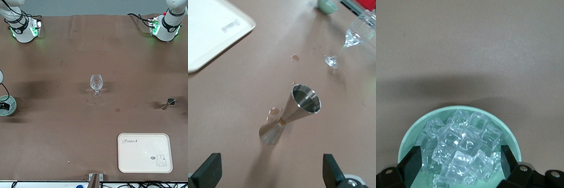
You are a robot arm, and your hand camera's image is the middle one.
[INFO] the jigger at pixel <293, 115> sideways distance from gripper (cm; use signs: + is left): -2.4
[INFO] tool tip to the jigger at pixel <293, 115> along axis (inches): 3.1
